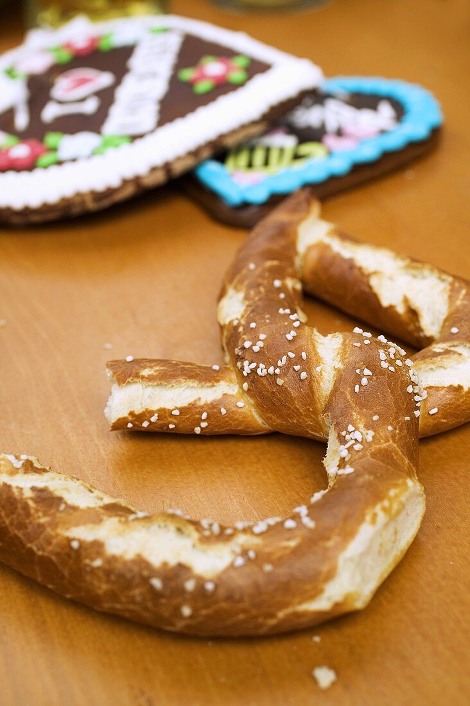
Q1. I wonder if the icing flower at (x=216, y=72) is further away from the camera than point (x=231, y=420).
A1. yes

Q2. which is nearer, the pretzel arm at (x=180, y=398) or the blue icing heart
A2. the pretzel arm

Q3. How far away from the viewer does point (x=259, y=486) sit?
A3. 358 millimeters

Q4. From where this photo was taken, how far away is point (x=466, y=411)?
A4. 362 millimeters

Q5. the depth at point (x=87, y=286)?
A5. 435 millimeters

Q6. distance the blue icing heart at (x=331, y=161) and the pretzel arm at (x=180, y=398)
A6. 140 millimeters

